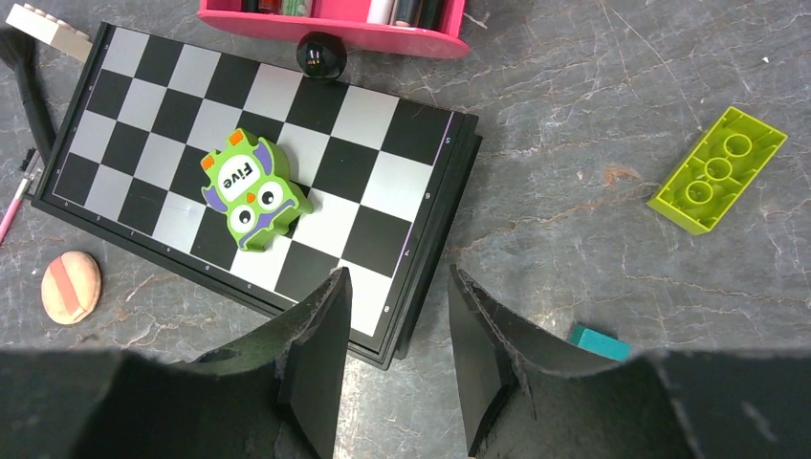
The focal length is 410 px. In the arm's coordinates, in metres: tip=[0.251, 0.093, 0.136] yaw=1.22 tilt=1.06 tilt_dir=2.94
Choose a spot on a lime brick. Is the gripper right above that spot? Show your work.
Lime brick: pixel (715, 169)
Going straight down, the gripper lands at: (450, 285)
Gap right in the picture ≈ 0.153 m
Gap up in the picture ≈ 0.062 m
Picture right, in the arm's axes = (cos(yaw), sin(yaw)) = (cos(1.22), sin(1.22)) = (0.344, 0.939)
Picture up, in the arm's axes = (-sin(yaw), cos(yaw)) = (-0.939, 0.344)
Move = gap right × picture right + gap up × picture up = 0.153 × (0.344, 0.939) + 0.062 × (-0.939, 0.344) = (-0.006, 0.165) m
New position = tip + move = (0.251, 0.093) + (-0.006, 0.165) = (0.245, 0.258) m
Length of the move = √((-0.006)² + 0.165²) = 0.165 m
Lined up (within 0.02 m)? 0.165 ≥ 0.02, so no
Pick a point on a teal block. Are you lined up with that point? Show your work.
Teal block: pixel (600, 341)
Going straight down, the gripper lands at: (450, 285)
Gap right in the picture ≈ 0.085 m
Gap up in the picture ≈ -0.032 m
Picture right, in the arm's axes = (cos(yaw), sin(yaw)) = (cos(1.22), sin(1.22)) = (0.344, 0.939)
Picture up, in the arm's axes = (-sin(yaw), cos(yaw)) = (-0.939, 0.344)
Move = gap right × picture right + gap up × picture up = 0.085 × (0.344, 0.939) + (-0.032) × (-0.939, 0.344) = (0.059, 0.069) m
New position = tip + move = (0.251, 0.093) + (0.059, 0.069) = (0.310, 0.162) m
Length of the move = √(0.059² + 0.069²) = 0.091 m
Lined up (within 0.02 m)? 0.091 ≥ 0.02, so no
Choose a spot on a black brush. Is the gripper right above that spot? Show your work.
Black brush: pixel (29, 96)
Going straight down, the gripper lands at: (450, 285)
Gap right in the picture ≈ -0.385 m
Gap up in the picture ≈ 0.174 m
Picture right, in the arm's axes = (cos(yaw), sin(yaw)) = (cos(1.22), sin(1.22)) = (0.344, 0.939)
Picture up, in the arm's axes = (-sin(yaw), cos(yaw)) = (-0.939, 0.344)
Move = gap right × picture right + gap up × picture up = -0.385 × (0.344, 0.939) + 0.174 × (-0.939, 0.344) = (-0.296, -0.302) m
New position = tip + move = (0.251, 0.093) + (-0.296, -0.302) = (-0.045, -0.209) m
Length of the move = √((-0.296)² + (-0.302)²) = 0.423 m
Lined up (within 0.02 m)? 0.423 ≥ 0.02, so no
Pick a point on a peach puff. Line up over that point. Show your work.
Peach puff: pixel (70, 286)
Going straight down, the gripper lands at: (450, 285)
Gap right in the picture ≈ -0.313 m
Gap up in the picture ≈ -0.001 m
Picture right, in the arm's axes = (cos(yaw), sin(yaw)) = (cos(1.22), sin(1.22)) = (0.344, 0.939)
Picture up, in the arm's axes = (-sin(yaw), cos(yaw)) = (-0.939, 0.344)
Move = gap right × picture right + gap up × picture up = -0.313 × (0.344, 0.939) + (-0.001) × (-0.939, 0.344) = (-0.107, -0.294) m
New position = tip + move = (0.251, 0.093) + (-0.107, -0.294) = (0.144, -0.201) m
Length of the move = √((-0.107)² + (-0.294)²) = 0.313 m
Already lined up (within 0.02 m)? 0.313 ≥ 0.02, so no
